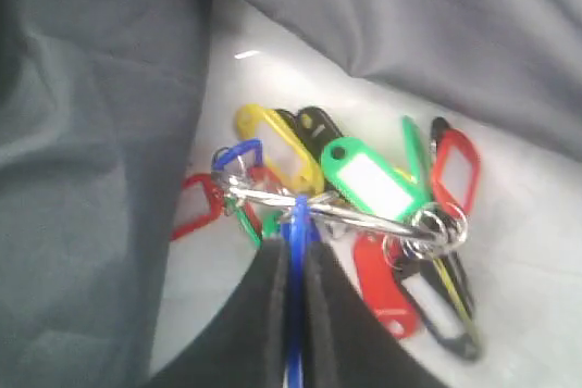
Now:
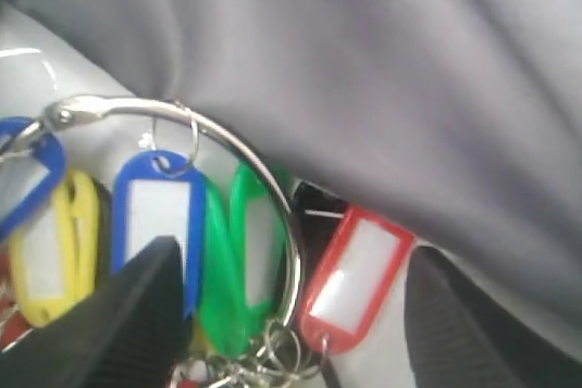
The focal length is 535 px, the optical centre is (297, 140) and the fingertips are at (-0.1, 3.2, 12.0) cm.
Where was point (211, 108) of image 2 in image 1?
[383, 71]
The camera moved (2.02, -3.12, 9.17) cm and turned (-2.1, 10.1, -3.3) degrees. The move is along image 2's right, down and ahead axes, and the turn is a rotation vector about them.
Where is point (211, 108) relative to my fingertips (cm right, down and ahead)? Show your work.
Match in image 1: (383, 71)
Lens distortion: small
Without the rotation = (383, 71) rotated by (2.1, -10.1, 3.3) degrees = (293, 54)
Disparity in x = 293 - 211 = 82 px
Pixels from centre = 293 - 297 = -4 px
Depth = (focal length * move right - pixels from centre * move ahead) / disparity = (535 * 2.02 - (-4) * 9.17) / 82 = (1080.7 - (-36.68)) / 82 = 1117.38 / 82 = 13.6 cm
Right of the camera = (x - centre x) * depth / focal length = (211 - 297) * 13.6 / 535 = -2.2 cm
Down from the camera = (y - centre y) * depth / focal length = (108 - 140) * 13.6 / 535 = -0.8 cm
Offset = (right, down, depth) - fingertips = (-2.2, -0.8, 13.6) - (-0.1, 3.2, 12.0) = (-2.1, -4.0, 1.6) cm
Would the fingertips close on that exact spot? no
